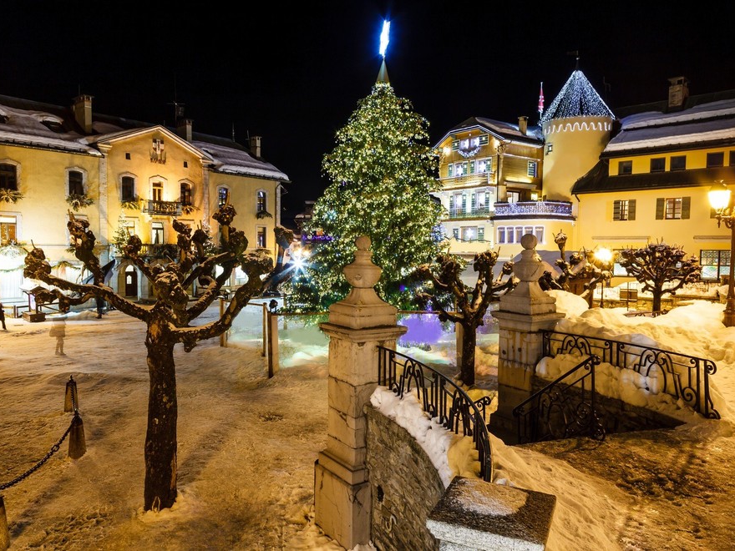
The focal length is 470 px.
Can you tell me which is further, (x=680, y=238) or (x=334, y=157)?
(x=680, y=238)

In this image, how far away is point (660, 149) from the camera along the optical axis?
32.8 metres

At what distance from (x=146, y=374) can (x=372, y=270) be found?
36.3 ft

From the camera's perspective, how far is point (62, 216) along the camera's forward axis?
30383 millimetres

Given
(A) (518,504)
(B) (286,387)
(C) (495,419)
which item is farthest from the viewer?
(B) (286,387)

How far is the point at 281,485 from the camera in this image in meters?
8.47

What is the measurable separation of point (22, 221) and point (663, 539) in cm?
3482

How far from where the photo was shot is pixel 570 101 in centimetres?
4106

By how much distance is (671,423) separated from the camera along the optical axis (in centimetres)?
738

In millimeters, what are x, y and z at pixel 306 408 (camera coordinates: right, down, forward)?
(-1557, 3412, 12013)

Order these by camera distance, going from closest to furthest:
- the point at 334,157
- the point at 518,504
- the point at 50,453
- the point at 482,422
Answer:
the point at 518,504 < the point at 482,422 < the point at 50,453 < the point at 334,157

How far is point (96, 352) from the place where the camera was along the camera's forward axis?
57.9 feet

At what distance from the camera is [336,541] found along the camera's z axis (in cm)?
705

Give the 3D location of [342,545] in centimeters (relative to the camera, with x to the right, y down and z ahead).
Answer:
(-37, 398, 693)

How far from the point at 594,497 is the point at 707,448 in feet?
8.00

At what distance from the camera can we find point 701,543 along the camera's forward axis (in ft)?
15.0

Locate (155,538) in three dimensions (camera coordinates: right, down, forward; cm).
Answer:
(-316, 393, 690)

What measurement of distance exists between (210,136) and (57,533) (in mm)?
40819

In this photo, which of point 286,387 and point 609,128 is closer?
point 286,387

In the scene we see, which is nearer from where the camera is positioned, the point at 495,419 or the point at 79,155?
the point at 495,419

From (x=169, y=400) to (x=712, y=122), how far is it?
37.9m

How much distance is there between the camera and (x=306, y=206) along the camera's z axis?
6610 cm

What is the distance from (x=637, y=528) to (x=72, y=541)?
747 cm
